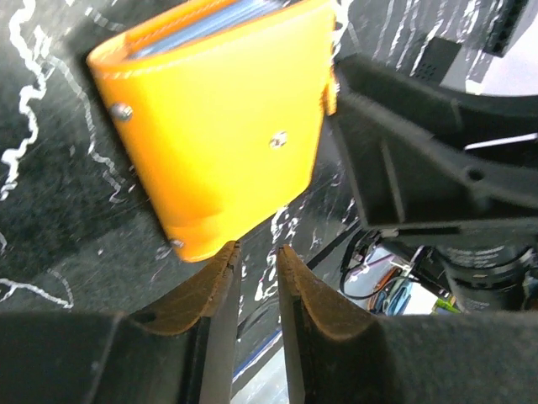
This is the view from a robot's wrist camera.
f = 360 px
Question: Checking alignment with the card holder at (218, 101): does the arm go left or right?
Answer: left

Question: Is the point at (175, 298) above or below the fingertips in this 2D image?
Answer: below

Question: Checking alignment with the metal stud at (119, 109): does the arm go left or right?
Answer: left

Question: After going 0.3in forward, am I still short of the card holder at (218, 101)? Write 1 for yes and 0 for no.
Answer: 1

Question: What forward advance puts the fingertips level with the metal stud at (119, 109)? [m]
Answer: 0.010

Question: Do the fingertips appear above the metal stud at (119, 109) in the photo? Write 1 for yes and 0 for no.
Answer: 0

